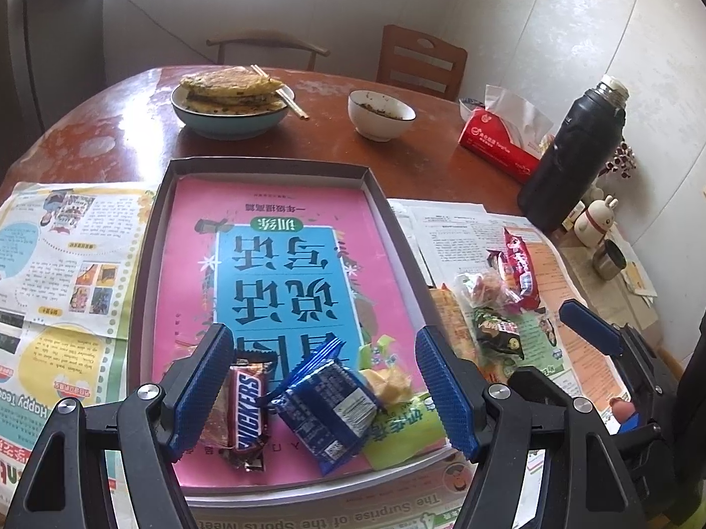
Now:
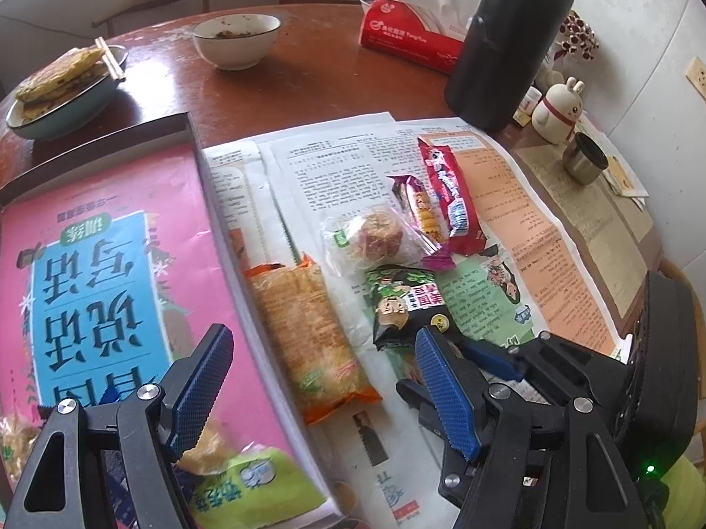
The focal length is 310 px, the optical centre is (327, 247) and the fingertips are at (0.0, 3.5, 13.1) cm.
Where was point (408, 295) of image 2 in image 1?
[500, 323]
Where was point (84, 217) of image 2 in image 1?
[275, 215]
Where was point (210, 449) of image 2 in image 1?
[406, 383]
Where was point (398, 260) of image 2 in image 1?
[496, 301]
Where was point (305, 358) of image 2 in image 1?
[452, 342]
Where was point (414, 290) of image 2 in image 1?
[503, 322]
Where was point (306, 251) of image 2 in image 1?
[444, 283]
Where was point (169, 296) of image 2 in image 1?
[359, 290]
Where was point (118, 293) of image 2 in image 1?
[316, 278]
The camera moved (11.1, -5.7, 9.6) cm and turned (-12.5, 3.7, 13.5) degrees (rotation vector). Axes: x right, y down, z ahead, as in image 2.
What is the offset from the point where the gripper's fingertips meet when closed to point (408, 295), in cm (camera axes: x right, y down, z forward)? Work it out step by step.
In image 1: (500, 323)
Lens distortion: large, but it mostly cancels out here
Without the rotation = (500, 323) rotated by (12.5, -3.7, -13.5) degrees = (477, 215)
Parallax in y = 215 - 295 = -80 px
Pixels from centre = 215 - 247 = -32 px
Depth = (focal length * move down - pixels from centre * move ahead) / parallax = (310 * (-5.7) - (-32) * 9.6) / (-80) = (-1767 - (-307.2)) / (-80) = -1459.8 / (-80) = 18.2 cm
Right of the camera ~ 4.9 cm
Down from the camera ~ 2.9 cm
From the fingertips = (right, down, depth) - fingertips = (4.9, 2.9, 18.2) - (0.0, 3.5, 13.1) = (4.9, -0.6, 5.1) cm
Between the fingers? no
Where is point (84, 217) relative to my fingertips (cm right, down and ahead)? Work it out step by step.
In image 1: (275, 215)
Lens distortion: too large to triangulate
Estimated depth ~ 19.0 cm
Right of the camera ~ -19.4 cm
Down from the camera ~ -2.4 cm
From the fingertips = (right, down, depth) - fingertips = (-19.4, -2.4, 19.0) - (0.0, 3.5, 13.1) = (-19.4, -5.9, 5.9) cm
Between the fingers? no
